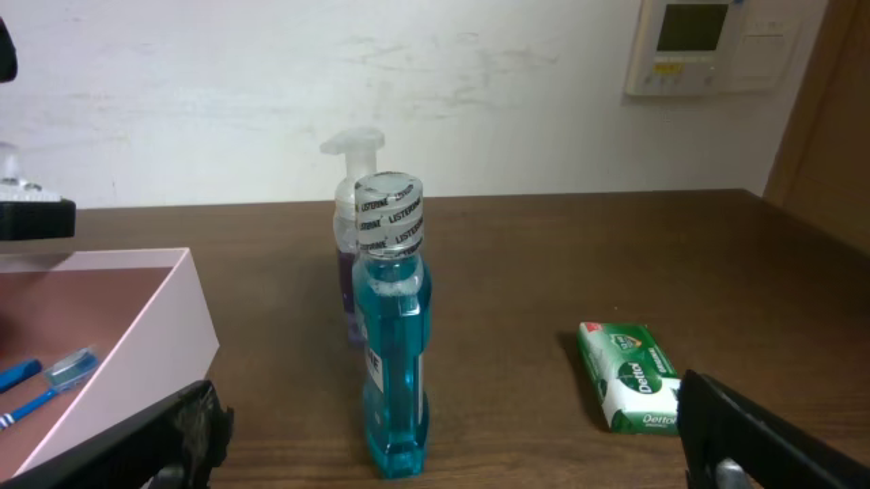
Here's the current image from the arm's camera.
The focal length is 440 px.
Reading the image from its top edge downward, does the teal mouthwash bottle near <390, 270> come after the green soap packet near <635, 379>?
no
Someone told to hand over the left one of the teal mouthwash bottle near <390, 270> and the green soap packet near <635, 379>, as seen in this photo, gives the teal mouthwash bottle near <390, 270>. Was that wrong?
no
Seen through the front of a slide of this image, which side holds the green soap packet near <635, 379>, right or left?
right
